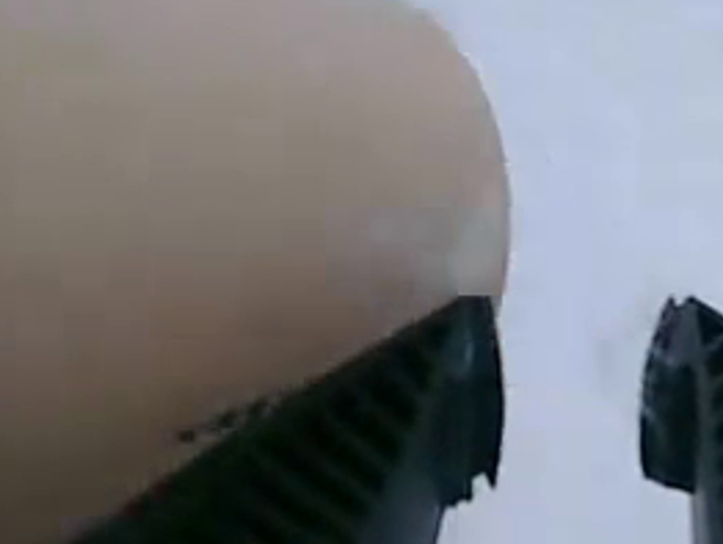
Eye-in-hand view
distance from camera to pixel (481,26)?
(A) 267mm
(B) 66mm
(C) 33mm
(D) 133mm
D
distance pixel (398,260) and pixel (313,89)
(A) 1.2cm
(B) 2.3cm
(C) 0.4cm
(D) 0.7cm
B
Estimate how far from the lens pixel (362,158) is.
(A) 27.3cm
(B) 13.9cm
B
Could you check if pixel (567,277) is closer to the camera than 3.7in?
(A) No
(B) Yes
A
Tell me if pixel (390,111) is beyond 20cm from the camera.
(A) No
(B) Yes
A
